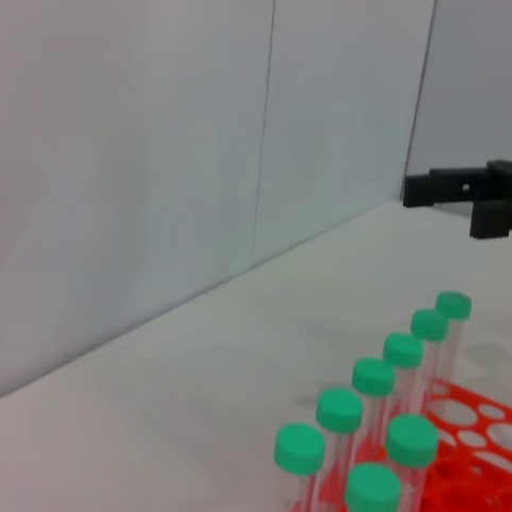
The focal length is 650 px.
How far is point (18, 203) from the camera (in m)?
0.439
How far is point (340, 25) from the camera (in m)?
0.698
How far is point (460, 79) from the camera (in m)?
0.891
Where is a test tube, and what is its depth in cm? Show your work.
Pixel: (413, 436)
Endpoints: (388, 462), (431, 462)
Size in the image = 431 − 388 = 43 px
Physical size ≈ 1.7 cm
Depth = focal length × physical size ÷ size in the image = 650 × 1.7 ÷ 43 = 25.7 cm
